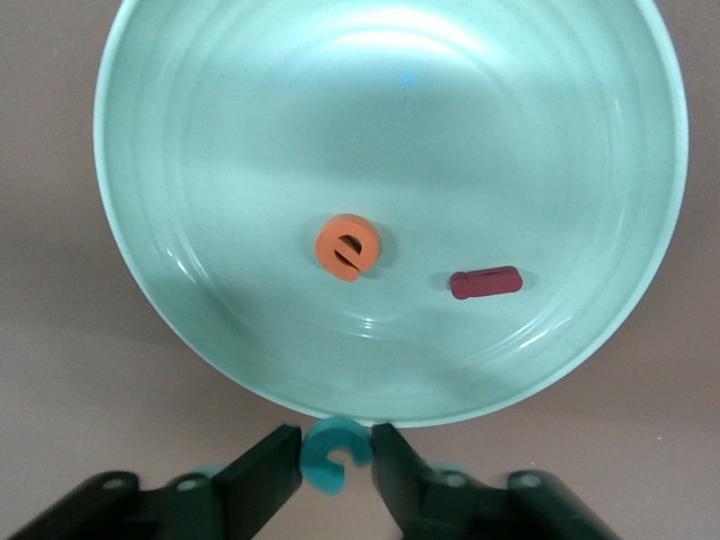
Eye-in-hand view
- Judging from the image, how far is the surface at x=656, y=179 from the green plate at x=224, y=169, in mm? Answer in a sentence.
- The surface at x=656, y=179 and the green plate at x=224, y=169 are 151mm apart.
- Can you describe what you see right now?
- A pale green round dish on a brownish-grey surface has an orange letter e-shaped piece and a small dark red piece in it, while black gripper fingers hold a teal curved piece near its rim.
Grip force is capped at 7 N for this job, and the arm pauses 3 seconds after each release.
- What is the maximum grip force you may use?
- The maximum grip force is 7 N.
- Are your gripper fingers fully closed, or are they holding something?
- Partly open, holding something
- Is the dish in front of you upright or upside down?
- Upright
